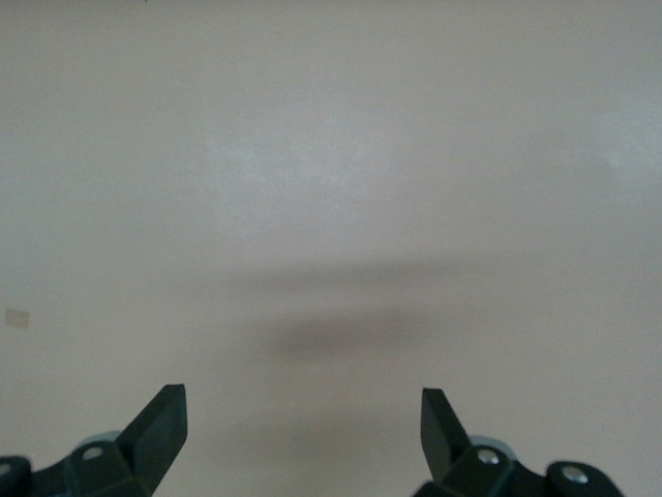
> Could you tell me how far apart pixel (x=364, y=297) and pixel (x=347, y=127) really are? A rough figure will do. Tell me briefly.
About 23 centimetres, straight-line.
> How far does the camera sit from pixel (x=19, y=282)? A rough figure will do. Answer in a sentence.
I'd estimate 53 centimetres.
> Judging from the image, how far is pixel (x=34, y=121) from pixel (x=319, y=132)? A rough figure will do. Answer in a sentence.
They're about 37 centimetres apart.
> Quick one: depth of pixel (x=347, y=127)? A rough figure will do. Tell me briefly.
Looks like 53 centimetres.
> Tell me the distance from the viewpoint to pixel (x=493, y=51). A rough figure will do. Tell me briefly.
Roughly 53 centimetres from the viewpoint.
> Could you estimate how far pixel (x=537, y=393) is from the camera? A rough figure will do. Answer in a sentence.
It's about 57 centimetres away.
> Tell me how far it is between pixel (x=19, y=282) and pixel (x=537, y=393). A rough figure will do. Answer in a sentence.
The distance is about 73 centimetres.
